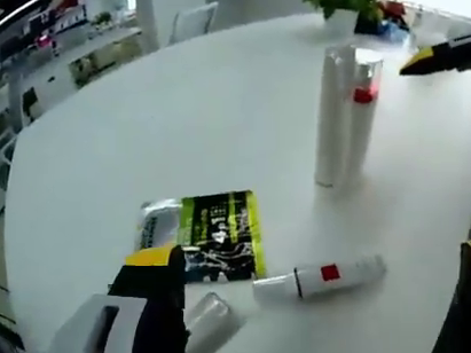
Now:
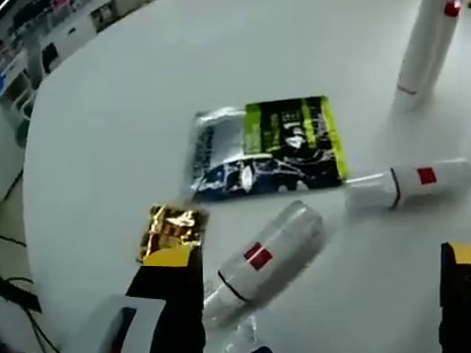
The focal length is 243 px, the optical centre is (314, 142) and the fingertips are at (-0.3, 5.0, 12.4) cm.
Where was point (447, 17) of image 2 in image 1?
[360, 105]
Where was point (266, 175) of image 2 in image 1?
[194, 267]
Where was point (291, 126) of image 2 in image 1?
[217, 221]
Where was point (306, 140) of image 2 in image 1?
[229, 235]
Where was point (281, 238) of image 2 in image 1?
[198, 325]
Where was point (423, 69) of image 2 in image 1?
[337, 163]
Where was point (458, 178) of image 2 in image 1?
[367, 272]
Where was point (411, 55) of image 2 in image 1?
[322, 151]
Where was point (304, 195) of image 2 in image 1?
[224, 285]
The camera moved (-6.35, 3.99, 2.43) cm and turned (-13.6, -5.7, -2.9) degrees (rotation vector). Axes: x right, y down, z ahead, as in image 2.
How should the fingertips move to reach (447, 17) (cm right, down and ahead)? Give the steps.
Same point in image 1: (360, 105)
Lens distortion: too large to triangulate
Depth by eye ~ 20.2 cm
Right of the camera ~ 14.0 cm
Down from the camera ~ -13.2 cm
From the fingertips = (right, down, depth) - fingertips = (14.0, -13.2, 20.2) - (-0.3, 5.0, 12.4) = (14.3, -18.2, 7.8) cm
Between the fingers? no
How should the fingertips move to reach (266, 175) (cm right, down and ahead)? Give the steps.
Same point in image 1: (194, 267)
Lens distortion: too large to triangulate
Depth by eye ~ 21.6 cm
Right of the camera = (x - centre x) * depth / focal length = (266 - 314) * 21.6 / 243 = -4.3 cm
Down from the camera = (y - centre y) * depth / focal length = (175 - 142) * 21.6 / 243 = 2.9 cm
From the fingertips = (right, down, depth) - fingertips = (-4.3, 2.9, 21.6) - (-0.3, 5.0, 12.4) = (-4.0, -2.1, 9.2) cm
Between the fingers? no
